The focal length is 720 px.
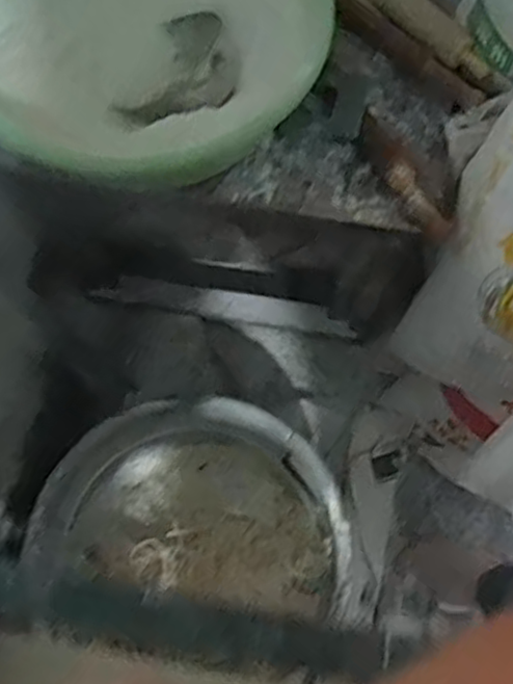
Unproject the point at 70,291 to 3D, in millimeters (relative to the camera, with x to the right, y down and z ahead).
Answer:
(-311, -84, 1224)

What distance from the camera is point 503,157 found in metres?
0.766

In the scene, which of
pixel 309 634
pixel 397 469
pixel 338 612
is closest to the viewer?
pixel 309 634

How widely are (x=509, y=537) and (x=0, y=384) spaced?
807mm

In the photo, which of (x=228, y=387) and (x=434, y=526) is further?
(x=228, y=387)

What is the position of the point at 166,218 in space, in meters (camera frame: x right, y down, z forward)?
(-0.140, -0.193, 1.142)

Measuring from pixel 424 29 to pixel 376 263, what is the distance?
0.300 m

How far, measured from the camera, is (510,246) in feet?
2.685

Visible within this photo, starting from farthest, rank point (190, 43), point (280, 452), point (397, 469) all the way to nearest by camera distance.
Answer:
1. point (397, 469)
2. point (280, 452)
3. point (190, 43)

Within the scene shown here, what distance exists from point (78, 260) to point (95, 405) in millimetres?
245

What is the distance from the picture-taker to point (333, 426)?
46.94 inches

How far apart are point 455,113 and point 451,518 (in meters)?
0.632

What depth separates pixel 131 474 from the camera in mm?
1113

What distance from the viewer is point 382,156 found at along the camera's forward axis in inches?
33.08

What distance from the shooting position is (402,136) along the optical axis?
876 millimetres

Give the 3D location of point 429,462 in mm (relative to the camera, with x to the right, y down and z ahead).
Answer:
(284, 197, 1179)

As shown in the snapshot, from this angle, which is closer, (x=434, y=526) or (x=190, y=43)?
(x=190, y=43)

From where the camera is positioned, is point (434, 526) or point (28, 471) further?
point (434, 526)

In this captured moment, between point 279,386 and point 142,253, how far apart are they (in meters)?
0.321

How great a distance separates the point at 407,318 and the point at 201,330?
1.379 feet

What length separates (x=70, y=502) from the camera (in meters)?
1.060

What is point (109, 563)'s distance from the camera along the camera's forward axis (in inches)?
41.69

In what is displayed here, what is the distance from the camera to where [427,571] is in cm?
112.7
